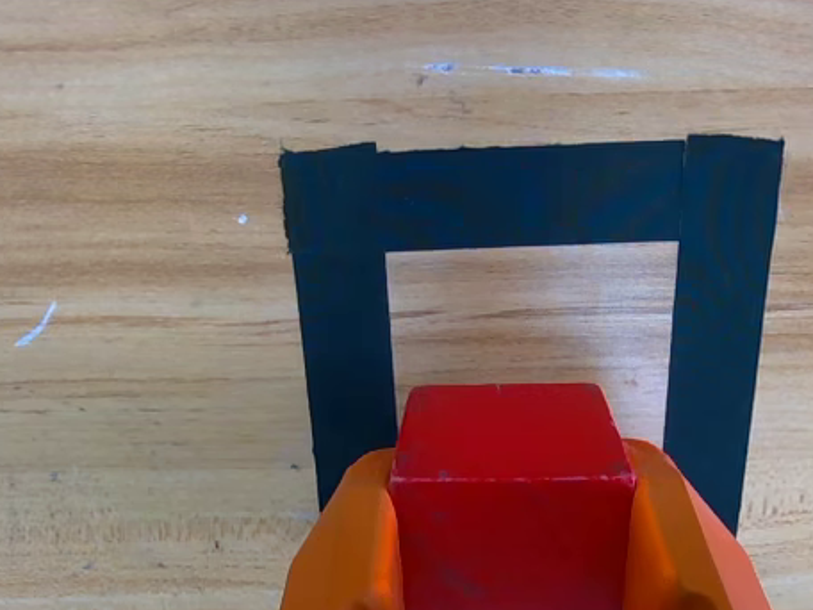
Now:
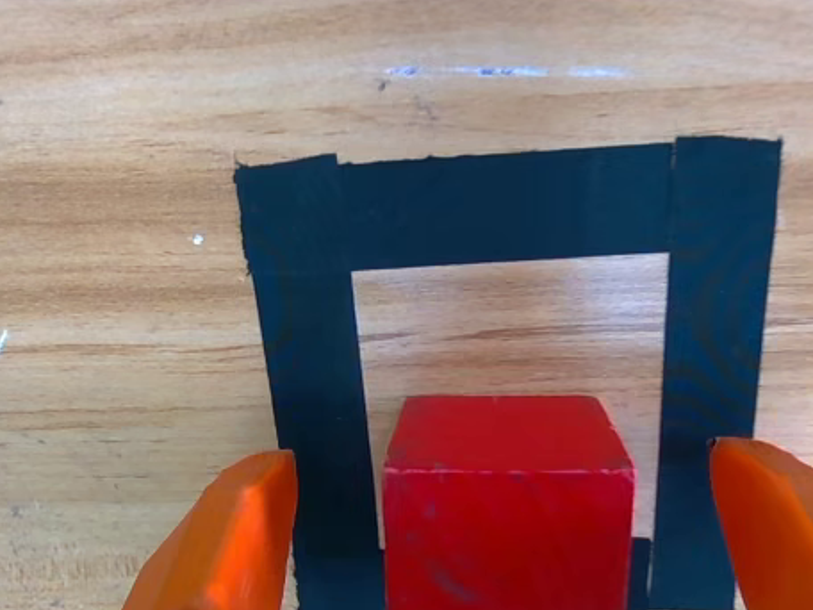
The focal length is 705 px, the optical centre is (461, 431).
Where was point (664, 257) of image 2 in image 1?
[674, 246]
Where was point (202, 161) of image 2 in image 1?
[250, 146]
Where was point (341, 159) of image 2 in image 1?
[380, 148]
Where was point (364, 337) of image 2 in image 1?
[395, 315]
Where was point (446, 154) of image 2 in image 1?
[477, 145]
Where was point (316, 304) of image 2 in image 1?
[351, 282]
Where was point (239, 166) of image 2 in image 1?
[284, 152]
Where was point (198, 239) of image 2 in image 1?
[243, 219]
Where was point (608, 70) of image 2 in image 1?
[628, 72]
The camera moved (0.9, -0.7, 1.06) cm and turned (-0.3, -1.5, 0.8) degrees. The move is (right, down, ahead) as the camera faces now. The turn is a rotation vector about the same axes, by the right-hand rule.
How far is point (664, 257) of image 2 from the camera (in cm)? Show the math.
In image 1: (674, 246)
Lens distortion: small
Corrected for the turn = (674, 246) rotated by (0.3, 1.5, -0.8) degrees = (692, 237)
Shift in x = 692 - 664 = 28 px
Pixels from centre = 692 - 461 = 231 px
Depth = (focal length * move right - pixels from centre * move ahead) / shift = (705 * 0.9 - 231 * 1.06) / 28 = (634.5 - 244.86) / 28 = 389.64 / 28 = 13.9 cm
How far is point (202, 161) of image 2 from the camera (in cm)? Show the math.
In image 1: (250, 146)
Lens distortion: small
Corrected for the turn = (250, 146) rotated by (0.3, 1.5, -0.8) degrees = (266, 147)
Shift in x = 266 - 202 = 64 px
Pixels from centre = 266 - 461 = -195 px
Depth = (focal length * move right - pixels from centre * move ahead) / shift = (705 * 0.9 - (-195) * 1.06) / 64 = (634.5 - (-206.7)) / 64 = 841.2 / 64 = 13.1 cm
